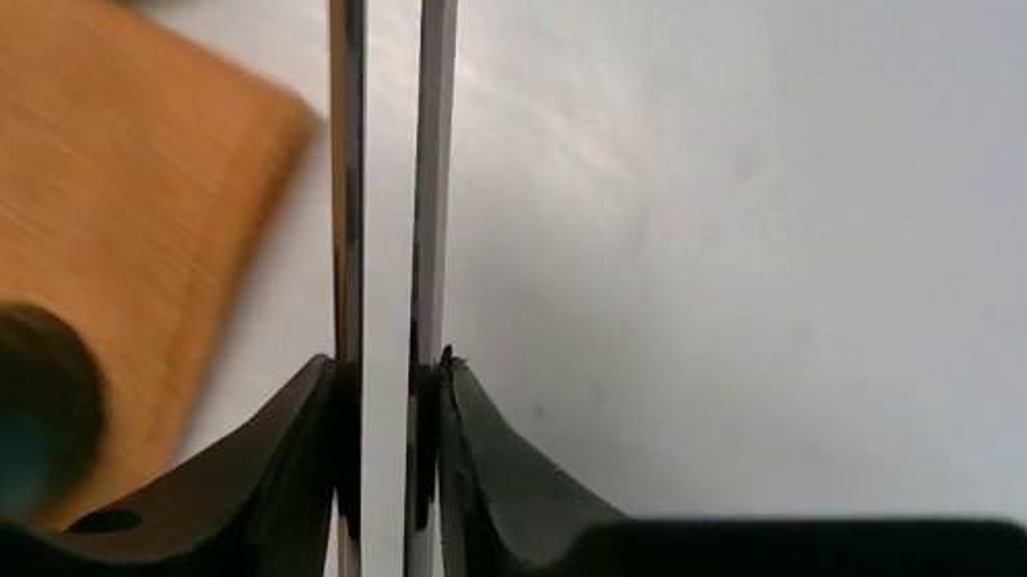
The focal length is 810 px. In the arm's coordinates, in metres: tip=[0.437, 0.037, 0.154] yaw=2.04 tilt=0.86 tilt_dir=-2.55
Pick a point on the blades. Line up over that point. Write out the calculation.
Blades: pixel (351, 87)
Going straight down, the gripper lands at: (462, 315)
Offset right in the image ≈ -0.039 m
Offset up in the image ≈ 0.082 m
Image right, in the arm's axes = (cos(yaw), sin(yaw)) = (cos(2.04), sin(2.04)) = (-0.452, 0.892)
Image up, in the arm's axes = (-sin(yaw), cos(yaw)) = (-0.892, -0.452)
Move = offset right * image right + offset up * image up = -0.039 * (-0.452, 0.892) + 0.082 * (-0.892, -0.452) = (-0.056, -0.072) m
Target = tip + move = (0.437, 0.037) + (-0.056, -0.072) = (0.381, -0.035) m
Distance to move = sqrt((-0.056)^2 + (-0.072)^2) = 0.091 m
Lined up before the move (within 0.02 m)? 0.091 >= 0.02, so no
